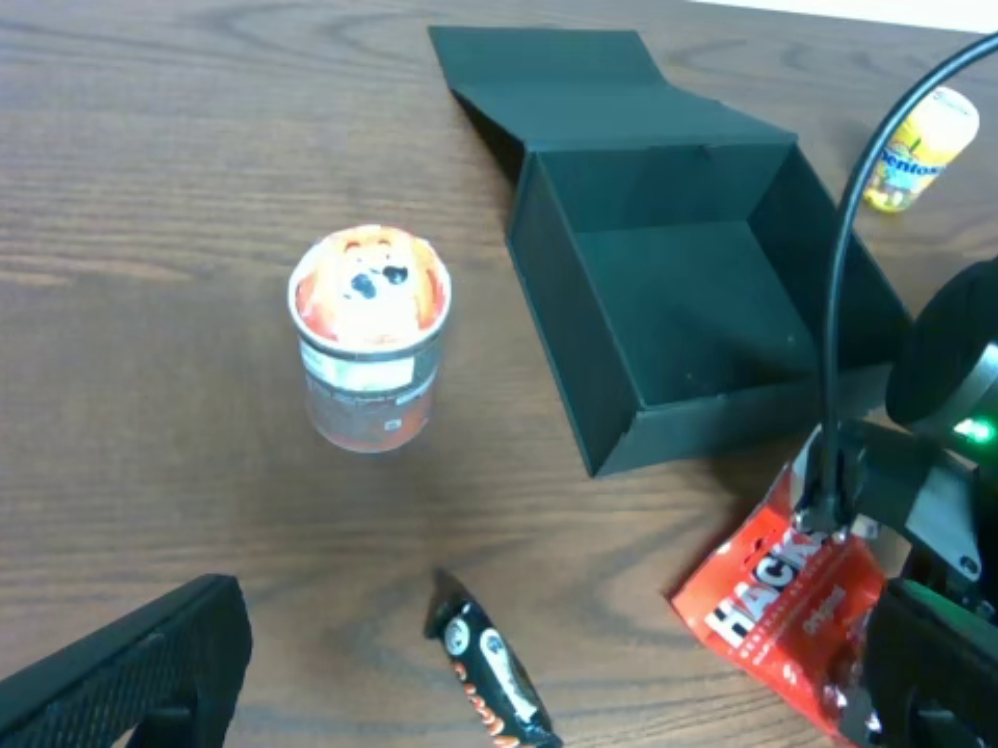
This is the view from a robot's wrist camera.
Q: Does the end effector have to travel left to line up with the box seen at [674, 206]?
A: No.
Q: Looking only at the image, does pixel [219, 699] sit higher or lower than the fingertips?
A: Lower.
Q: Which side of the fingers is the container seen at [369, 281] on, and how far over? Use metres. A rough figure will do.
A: Left by 0.08 m.
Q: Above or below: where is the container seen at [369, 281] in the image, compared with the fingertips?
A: Above.
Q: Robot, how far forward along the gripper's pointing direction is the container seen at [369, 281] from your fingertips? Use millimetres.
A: 220 mm.
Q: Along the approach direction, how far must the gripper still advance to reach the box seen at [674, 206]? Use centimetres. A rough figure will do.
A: 42 cm.
